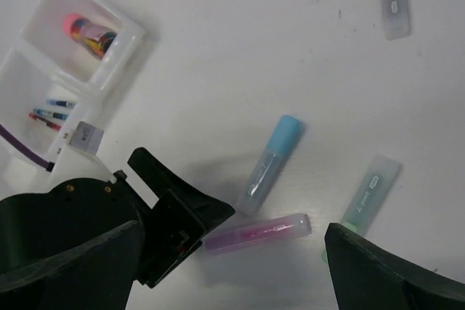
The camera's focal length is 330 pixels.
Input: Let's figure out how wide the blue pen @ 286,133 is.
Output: 2.4 centimetres
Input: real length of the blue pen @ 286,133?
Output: 11.8 centimetres
